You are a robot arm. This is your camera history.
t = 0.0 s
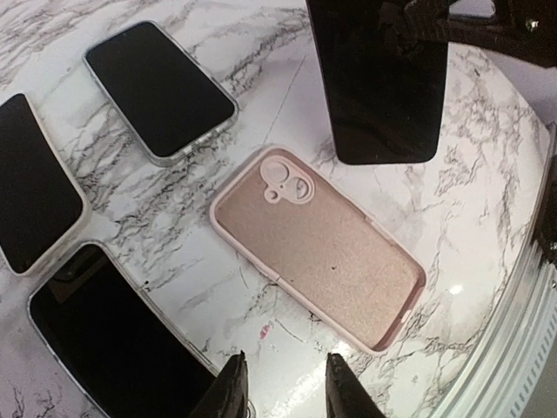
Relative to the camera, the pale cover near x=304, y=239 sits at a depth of 0.194 meters.
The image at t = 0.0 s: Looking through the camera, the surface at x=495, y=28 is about 0.102 meters away.
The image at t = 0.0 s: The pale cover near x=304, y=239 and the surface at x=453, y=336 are 0.148 meters apart.
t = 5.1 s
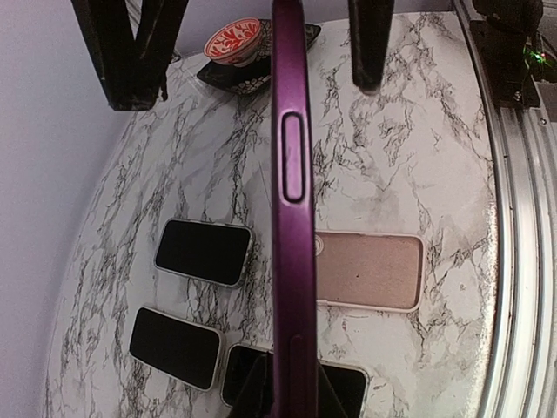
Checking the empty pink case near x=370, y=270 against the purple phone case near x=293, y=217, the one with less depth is the purple phone case.
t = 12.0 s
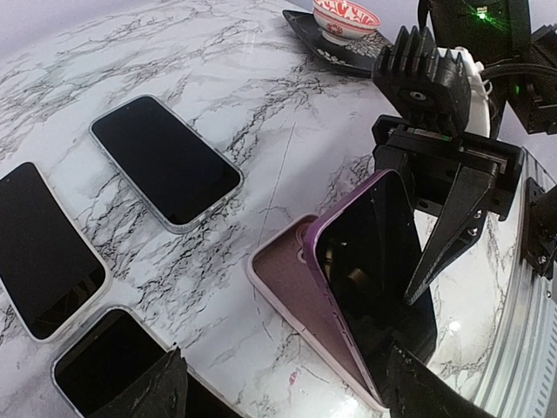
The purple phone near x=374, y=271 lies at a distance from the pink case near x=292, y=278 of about 0.080 meters.
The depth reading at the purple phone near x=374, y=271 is 0.137 meters.
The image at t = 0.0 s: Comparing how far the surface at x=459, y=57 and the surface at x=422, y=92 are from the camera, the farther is the surface at x=459, y=57.
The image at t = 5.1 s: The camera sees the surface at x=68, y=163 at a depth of 0.513 meters.
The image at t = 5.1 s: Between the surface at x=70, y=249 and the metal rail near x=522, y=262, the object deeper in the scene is the surface at x=70, y=249.
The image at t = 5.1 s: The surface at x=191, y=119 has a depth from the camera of 0.505 meters.
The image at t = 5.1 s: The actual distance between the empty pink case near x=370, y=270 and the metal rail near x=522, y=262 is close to 0.160 meters.
